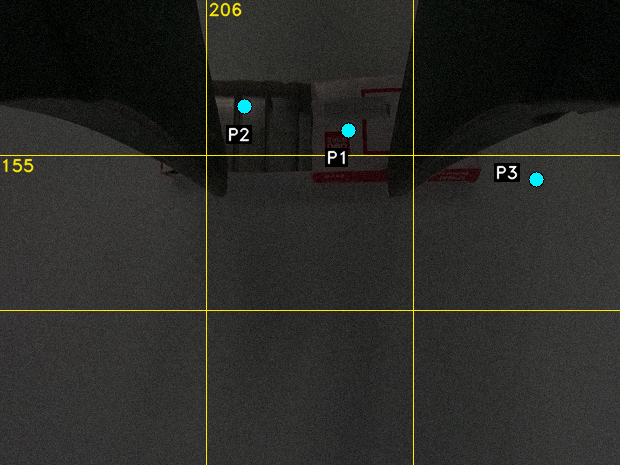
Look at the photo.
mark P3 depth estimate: 0.156 m
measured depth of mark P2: 0.161 m
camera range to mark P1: 0.158 m
